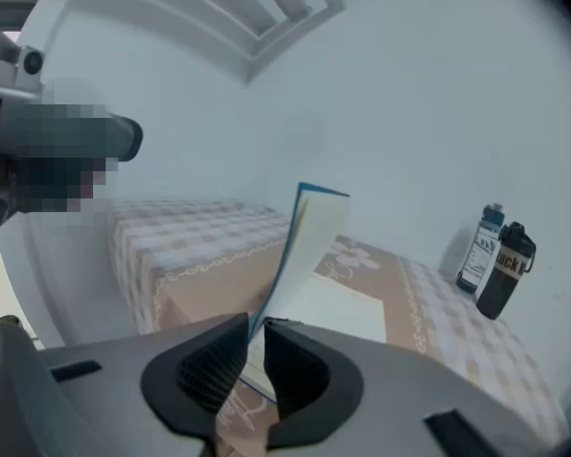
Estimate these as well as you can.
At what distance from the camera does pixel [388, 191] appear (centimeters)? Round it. 57 cm, roughly.
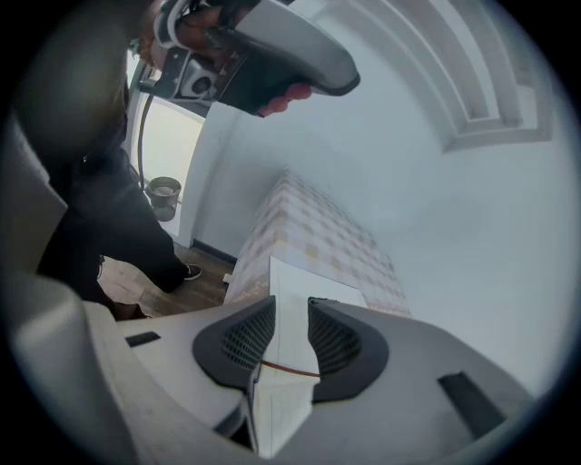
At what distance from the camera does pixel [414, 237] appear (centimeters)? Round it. 53 cm, roughly.
